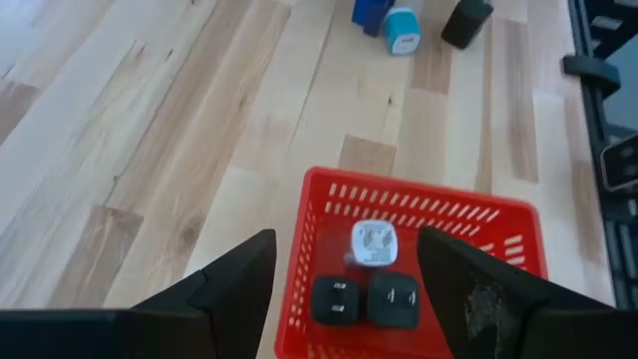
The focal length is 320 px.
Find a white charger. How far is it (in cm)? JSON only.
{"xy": [372, 242], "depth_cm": 20.9}
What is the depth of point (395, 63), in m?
0.329
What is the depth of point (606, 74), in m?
0.340
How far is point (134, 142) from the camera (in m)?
0.265
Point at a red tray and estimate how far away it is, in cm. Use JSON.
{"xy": [498, 215], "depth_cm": 21.9}
